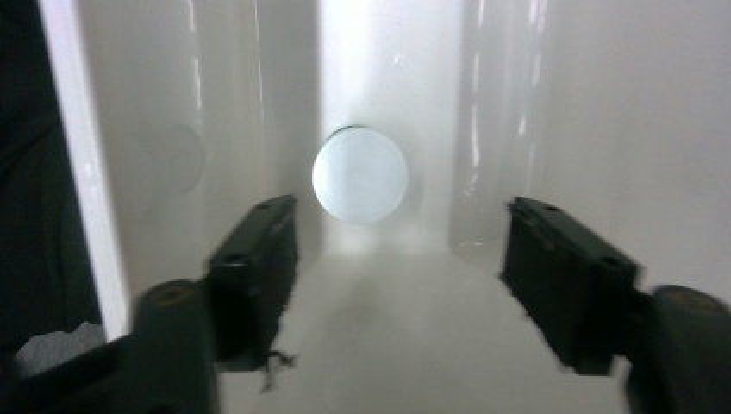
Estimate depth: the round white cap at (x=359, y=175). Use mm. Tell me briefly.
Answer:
The depth of the round white cap at (x=359, y=175) is 169 mm.
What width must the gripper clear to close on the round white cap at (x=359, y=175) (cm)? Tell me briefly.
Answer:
The round white cap at (x=359, y=175) has a width of 4.3 cm.
